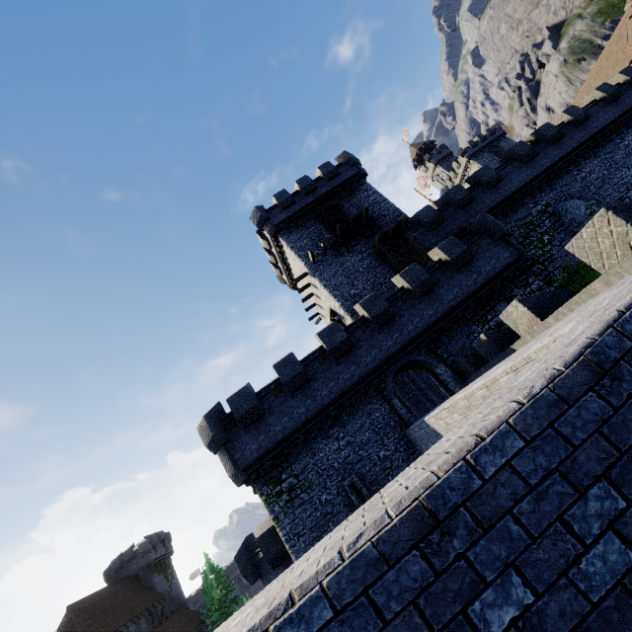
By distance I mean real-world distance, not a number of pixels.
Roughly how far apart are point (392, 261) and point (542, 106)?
288 feet

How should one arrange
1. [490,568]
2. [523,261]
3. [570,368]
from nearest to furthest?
[490,568], [570,368], [523,261]

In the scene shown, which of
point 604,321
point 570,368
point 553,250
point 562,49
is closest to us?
point 570,368

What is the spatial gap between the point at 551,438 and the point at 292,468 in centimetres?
1630

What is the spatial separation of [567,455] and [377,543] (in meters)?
0.95

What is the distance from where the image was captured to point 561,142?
25.4m

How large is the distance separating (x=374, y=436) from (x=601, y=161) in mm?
27979

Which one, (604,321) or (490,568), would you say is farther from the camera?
(604,321)

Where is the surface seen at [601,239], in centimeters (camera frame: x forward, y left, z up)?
(667, -603, 161)

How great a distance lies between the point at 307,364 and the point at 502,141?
72957mm

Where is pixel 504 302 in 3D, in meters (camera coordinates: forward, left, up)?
(18.11, -10.78, 0.76)

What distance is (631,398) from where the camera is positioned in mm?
1514

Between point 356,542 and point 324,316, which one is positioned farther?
point 324,316

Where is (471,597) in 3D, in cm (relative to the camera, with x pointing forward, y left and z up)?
(128, -63, -114)

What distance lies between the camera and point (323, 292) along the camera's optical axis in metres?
26.4

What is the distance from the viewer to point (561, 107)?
7275 centimetres

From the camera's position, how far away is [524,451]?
147 cm

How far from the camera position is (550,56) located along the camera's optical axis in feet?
248

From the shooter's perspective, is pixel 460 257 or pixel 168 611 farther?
pixel 168 611

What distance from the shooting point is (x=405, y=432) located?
15.2 meters

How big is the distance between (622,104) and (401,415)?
32.5 m

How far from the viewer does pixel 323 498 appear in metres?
15.2

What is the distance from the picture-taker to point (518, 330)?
10.6m
